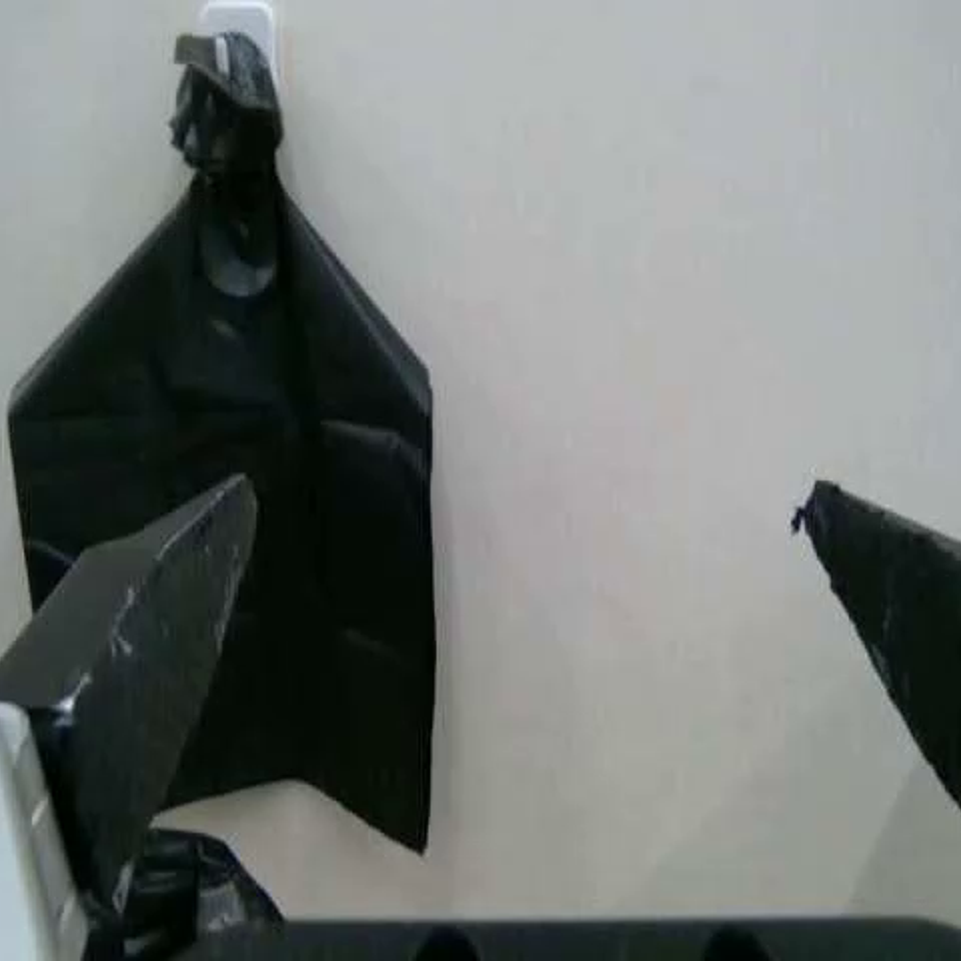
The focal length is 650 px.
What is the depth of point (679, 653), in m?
0.501
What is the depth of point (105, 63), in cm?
44.1
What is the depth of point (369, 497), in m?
0.446
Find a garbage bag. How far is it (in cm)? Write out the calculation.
Position in the image: (231, 355)
Edge pixels: (11, 444), (431, 440)
Apparent size = √((431 - 11)² + (444 - 440)²) = 420 px
Actual size ≈ 27.6 cm
Distance = focal length × actual size / apparent size = 650 × 27.6 / 420 = 42.7 cm
